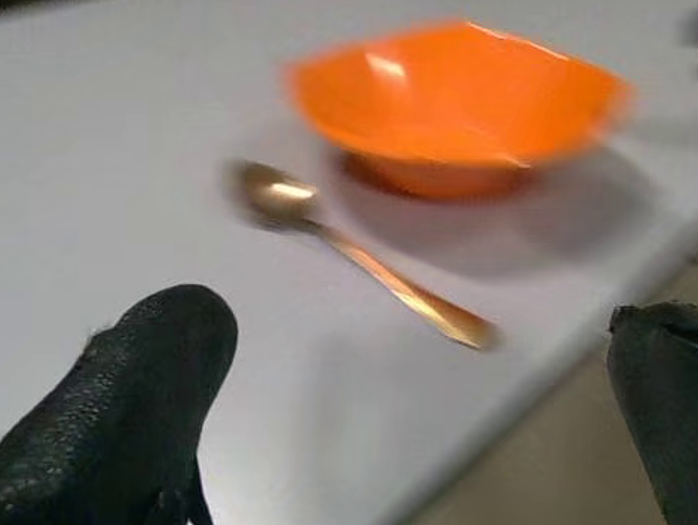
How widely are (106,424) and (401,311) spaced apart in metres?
0.23

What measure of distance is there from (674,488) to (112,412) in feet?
0.23

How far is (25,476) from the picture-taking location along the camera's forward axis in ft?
0.18

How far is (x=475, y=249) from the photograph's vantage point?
319 millimetres

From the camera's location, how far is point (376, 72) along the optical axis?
15.35 inches

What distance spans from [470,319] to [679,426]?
0.20 m

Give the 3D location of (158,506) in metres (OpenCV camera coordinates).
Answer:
(-0.023, 0.030, 0.075)

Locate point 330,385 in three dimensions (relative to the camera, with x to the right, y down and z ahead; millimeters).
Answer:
(-8, 52, 254)

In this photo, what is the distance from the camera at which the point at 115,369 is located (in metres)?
0.07

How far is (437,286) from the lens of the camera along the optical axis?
29.7 centimetres

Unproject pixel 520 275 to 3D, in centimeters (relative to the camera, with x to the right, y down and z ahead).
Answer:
(8.7, 0.7, 30.5)

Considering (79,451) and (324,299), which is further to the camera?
(324,299)

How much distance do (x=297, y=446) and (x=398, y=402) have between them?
4.5 cm

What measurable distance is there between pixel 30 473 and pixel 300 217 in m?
0.27

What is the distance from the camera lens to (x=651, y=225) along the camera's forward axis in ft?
1.10

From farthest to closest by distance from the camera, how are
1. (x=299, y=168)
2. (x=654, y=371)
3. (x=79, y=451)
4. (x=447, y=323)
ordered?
(x=299, y=168) → (x=447, y=323) → (x=654, y=371) → (x=79, y=451)

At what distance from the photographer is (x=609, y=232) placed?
33.2 centimetres

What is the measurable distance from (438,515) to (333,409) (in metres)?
0.06

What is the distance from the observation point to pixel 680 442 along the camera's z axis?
0.08 meters

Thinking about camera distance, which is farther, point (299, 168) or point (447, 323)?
point (299, 168)

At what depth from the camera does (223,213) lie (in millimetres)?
346

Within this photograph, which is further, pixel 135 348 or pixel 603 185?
pixel 603 185

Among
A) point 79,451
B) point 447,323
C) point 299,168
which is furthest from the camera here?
point 299,168
